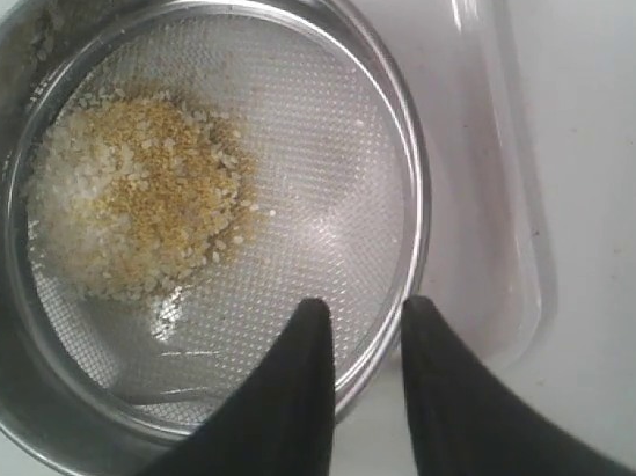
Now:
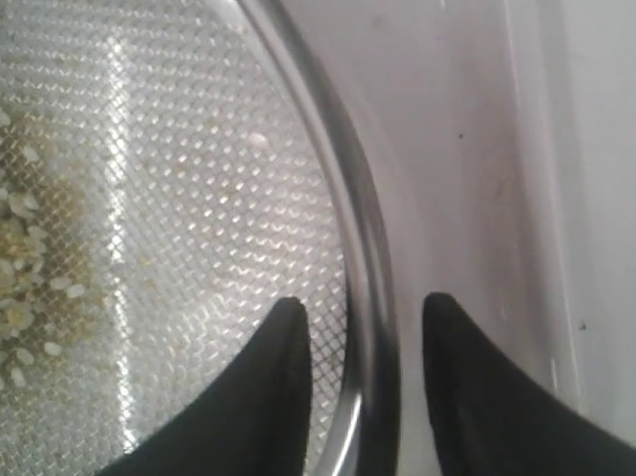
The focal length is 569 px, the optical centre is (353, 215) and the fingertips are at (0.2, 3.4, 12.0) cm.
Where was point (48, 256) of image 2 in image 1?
[239, 189]
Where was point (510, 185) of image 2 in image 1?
[491, 150]
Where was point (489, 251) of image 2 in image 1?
[481, 184]
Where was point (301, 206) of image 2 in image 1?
[382, 159]
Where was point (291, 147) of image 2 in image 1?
[378, 128]
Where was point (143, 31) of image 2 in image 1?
[301, 72]
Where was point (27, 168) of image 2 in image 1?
[233, 142]
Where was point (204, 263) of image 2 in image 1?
[322, 194]
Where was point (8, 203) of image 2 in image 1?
[222, 160]
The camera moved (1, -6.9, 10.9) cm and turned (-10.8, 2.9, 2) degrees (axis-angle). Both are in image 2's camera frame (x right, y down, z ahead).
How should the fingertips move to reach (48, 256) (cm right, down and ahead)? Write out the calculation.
Match in image 1: (239, 189)
Lens distortion: small
With the camera's turn undone = (239, 189) rotated by (10.8, -2.9, -2) degrees = (202, 83)
Disparity in y = 83 - 256 = -173 px
Pixels from centre = 83 - 215 = -132 px
Depth = (focal length * move down - pixels from centre * move ahead) / disparity = (569 * (-6.9) - (-132) * 10.9) / (-173) = (-3926.1 - (-1438.8)) / (-173) = -2487.3 / (-173) = 14.4 cm
Right of the camera = (x - centre x) * depth / focal length = (48 - 353) * 14.4 / 569 = -7.7 cm
Down from the camera = (y - centre y) * depth / focal length = (256 - 215) * 14.4 / 569 = 1.0 cm
From the fingertips = (right, down, depth) - fingertips = (-7.7, 1.0, 14.4) - (0.2, 3.4, 12.0) = (-7.9, -2.4, 2.4) cm
If I closed now, would that point be between the fingertips? no
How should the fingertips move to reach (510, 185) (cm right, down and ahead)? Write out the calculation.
Match in image 1: (491, 150)
Lens distortion: small
With the camera's turn undone = (491, 150) rotated by (10.8, -2.9, -2) degrees = (461, 34)
Disparity in y = 34 - 185 = -151 px
Pixels from centre = 34 - 215 = -181 px
Depth = (focal length * move down - pixels from centre * move ahead) / disparity = (569 * (-6.9) - (-181) * 10.9) / (-151) = (-3926.1 - (-1972.9)) / (-151) = -1953.2 / (-151) = 12.9 cm
Right of the camera = (x - centre x) * depth / focal length = (510 - 353) * 12.9 / 569 = 3.6 cm
Down from the camera = (y - centre y) * depth / focal length = (185 - 215) * 12.9 / 569 = -0.7 cm
From the fingertips = (right, down, depth) - fingertips = (3.6, -0.7, 12.9) - (0.2, 3.4, 12.0) = (3.4, -4.1, 0.9) cm
If I closed now, would that point be between the fingertips? no
